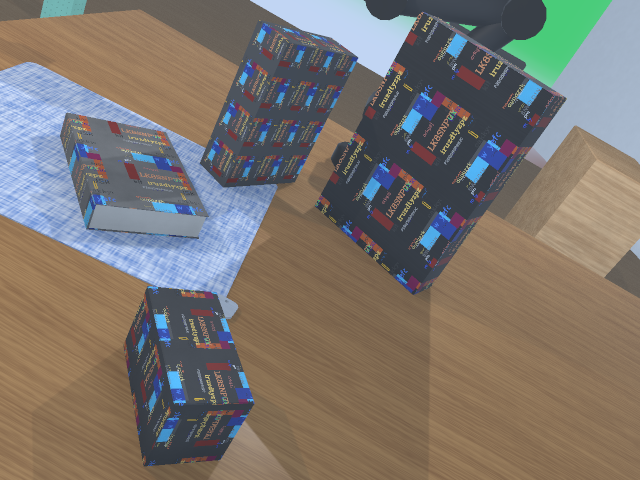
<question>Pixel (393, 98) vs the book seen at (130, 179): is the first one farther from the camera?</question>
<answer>Yes</answer>
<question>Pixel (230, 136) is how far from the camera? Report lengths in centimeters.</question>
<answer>77.3cm</answer>
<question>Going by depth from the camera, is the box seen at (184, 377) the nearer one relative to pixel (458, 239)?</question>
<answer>Yes</answer>
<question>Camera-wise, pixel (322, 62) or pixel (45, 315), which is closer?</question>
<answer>Pixel (45, 315)</answer>
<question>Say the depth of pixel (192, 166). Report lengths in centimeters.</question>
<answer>80.3cm</answer>
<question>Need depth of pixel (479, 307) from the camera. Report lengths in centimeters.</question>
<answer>86.2cm</answer>
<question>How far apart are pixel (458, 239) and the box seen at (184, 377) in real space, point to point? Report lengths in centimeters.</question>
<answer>47.2cm</answer>
